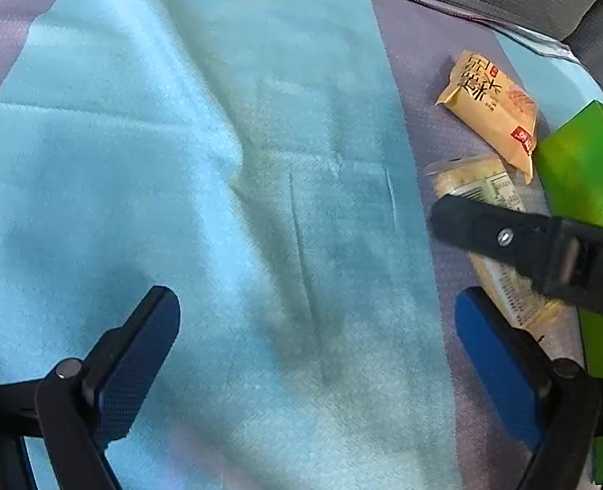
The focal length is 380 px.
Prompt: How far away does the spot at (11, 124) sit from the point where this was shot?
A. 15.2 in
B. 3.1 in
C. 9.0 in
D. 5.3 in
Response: D

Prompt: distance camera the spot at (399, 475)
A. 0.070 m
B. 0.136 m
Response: B

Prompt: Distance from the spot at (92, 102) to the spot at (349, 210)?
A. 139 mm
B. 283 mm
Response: A

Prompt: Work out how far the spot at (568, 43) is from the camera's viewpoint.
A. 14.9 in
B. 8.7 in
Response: A

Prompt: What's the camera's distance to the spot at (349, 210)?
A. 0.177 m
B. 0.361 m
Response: A

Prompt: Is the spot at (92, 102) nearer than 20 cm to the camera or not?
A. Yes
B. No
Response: A

